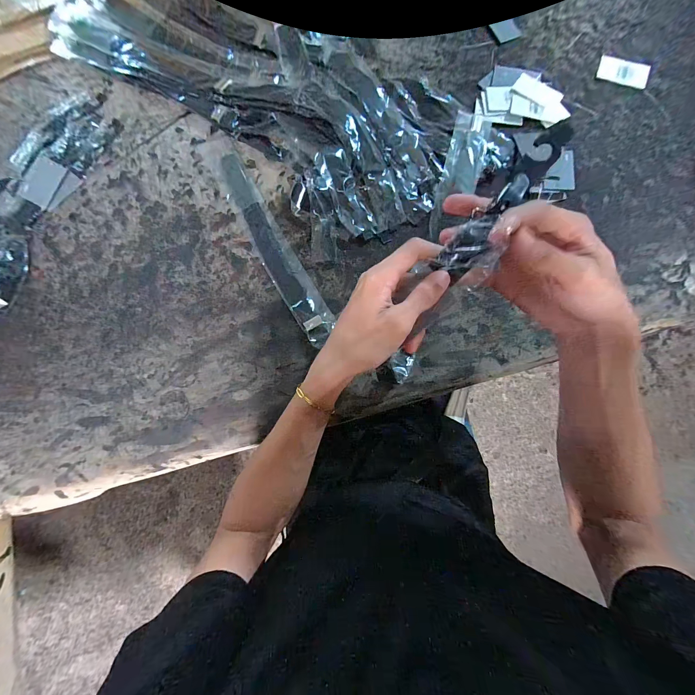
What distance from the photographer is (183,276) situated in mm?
463

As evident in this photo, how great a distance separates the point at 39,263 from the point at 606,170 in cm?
86.9

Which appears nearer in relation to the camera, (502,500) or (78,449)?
(78,449)

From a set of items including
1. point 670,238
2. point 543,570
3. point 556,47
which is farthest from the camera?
point 543,570

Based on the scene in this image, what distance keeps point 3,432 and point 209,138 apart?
0.545 m

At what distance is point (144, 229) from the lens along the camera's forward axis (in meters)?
0.481

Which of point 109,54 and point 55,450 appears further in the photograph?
point 109,54

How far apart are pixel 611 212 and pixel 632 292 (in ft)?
0.383

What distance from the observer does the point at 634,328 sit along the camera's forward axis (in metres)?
0.237

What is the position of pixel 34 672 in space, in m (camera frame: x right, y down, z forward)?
(-1.141, 1.184, 1.100)

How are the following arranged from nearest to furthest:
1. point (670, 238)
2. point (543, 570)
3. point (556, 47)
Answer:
point (670, 238) < point (556, 47) < point (543, 570)

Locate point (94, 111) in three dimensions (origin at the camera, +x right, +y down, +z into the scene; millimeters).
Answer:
(-430, -402, 514)

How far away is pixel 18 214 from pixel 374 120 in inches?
22.56

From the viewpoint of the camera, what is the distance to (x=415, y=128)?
42.6 centimetres

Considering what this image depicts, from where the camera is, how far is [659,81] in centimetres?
45.0

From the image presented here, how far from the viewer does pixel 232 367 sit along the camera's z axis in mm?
440

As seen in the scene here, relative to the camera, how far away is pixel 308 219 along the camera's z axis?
439 mm

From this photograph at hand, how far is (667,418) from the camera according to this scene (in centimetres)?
115.9

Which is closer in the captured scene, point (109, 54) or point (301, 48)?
point (301, 48)

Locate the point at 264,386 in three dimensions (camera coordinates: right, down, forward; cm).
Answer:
(-11.9, 5.7, 43.2)

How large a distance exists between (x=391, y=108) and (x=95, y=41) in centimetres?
52.9

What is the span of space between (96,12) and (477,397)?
4.432 feet

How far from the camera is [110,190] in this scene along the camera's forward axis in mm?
494
